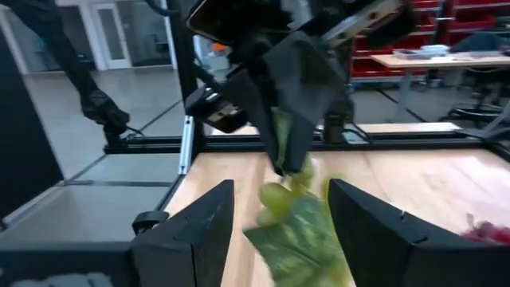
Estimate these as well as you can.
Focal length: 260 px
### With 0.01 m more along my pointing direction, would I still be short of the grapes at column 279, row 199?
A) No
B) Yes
B

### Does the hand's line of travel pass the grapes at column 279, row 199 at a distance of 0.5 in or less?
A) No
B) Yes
A

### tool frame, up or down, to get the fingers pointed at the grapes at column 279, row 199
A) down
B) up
A

